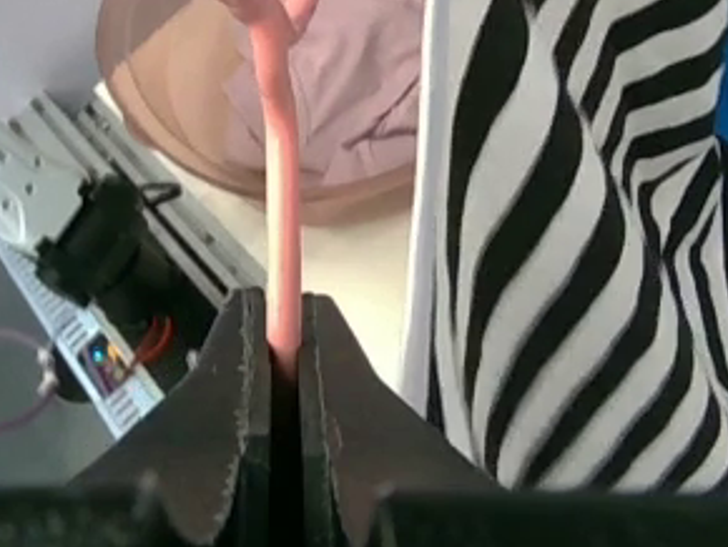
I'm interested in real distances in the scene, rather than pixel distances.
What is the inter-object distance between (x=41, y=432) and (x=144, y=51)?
332 millimetres

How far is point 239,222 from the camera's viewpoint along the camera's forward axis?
79.6 centimetres

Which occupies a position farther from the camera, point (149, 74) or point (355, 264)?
point (149, 74)

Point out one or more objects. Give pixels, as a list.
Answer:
- pink hanger (284, 191)

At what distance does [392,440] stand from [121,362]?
0.712m

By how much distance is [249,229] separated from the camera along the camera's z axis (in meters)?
0.787

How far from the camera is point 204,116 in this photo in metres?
0.802

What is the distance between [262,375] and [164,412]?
0.045ft

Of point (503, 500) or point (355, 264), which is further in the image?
point (355, 264)

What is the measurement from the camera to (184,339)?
2.473 feet

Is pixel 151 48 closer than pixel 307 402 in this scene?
No

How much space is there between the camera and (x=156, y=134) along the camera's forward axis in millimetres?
764

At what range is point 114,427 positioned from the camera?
745 mm

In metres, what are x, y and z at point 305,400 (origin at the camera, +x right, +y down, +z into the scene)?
(-0.006, 0.012, 0.100)

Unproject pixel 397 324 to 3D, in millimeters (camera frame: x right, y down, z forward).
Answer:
(23, 35, 699)

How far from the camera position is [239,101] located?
804 millimetres

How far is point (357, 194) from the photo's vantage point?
0.684 metres

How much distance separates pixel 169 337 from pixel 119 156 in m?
0.225
